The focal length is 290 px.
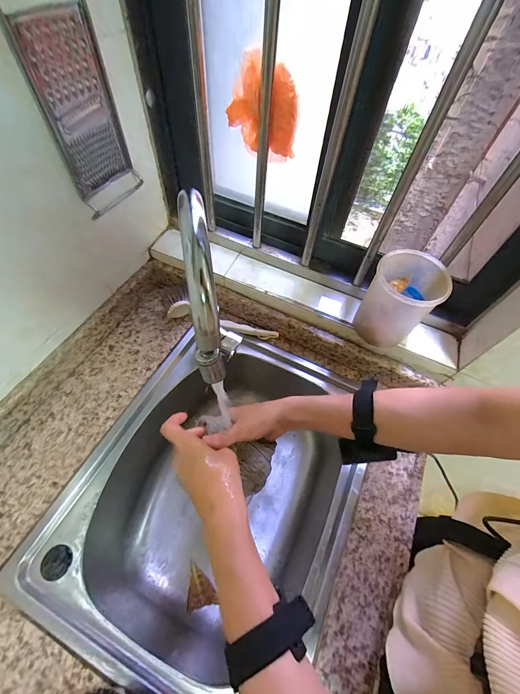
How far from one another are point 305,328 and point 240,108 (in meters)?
0.336

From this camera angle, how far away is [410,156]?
380mm

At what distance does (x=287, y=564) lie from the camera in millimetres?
528

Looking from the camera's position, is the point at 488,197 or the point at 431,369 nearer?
the point at 488,197

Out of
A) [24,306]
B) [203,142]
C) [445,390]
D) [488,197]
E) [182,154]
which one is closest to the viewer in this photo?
[445,390]

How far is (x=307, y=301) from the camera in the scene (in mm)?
540

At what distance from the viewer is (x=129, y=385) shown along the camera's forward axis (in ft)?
1.663

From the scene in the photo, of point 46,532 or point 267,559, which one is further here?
point 267,559

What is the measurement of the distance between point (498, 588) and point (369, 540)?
0.718 feet

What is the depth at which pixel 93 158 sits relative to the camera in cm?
40.1

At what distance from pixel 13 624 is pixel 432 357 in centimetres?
69.1

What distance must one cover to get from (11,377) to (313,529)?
22.92 inches

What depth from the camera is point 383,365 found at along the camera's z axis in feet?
1.664

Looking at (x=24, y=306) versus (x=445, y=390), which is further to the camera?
(x=24, y=306)

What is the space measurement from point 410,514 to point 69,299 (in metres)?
0.618

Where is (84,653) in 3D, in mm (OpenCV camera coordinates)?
(-201, 351, 334)

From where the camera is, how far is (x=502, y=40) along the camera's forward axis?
29.3 cm

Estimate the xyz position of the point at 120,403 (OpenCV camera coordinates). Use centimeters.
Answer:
(-23.4, 9.4, 48.8)

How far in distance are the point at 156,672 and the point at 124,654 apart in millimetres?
43

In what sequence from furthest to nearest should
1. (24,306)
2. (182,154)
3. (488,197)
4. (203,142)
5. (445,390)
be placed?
(182,154), (203,142), (24,306), (488,197), (445,390)

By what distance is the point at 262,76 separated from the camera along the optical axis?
0.364m

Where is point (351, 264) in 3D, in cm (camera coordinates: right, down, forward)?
(16.9, -15.2, 53.7)

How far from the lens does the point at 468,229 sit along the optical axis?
39.7 cm
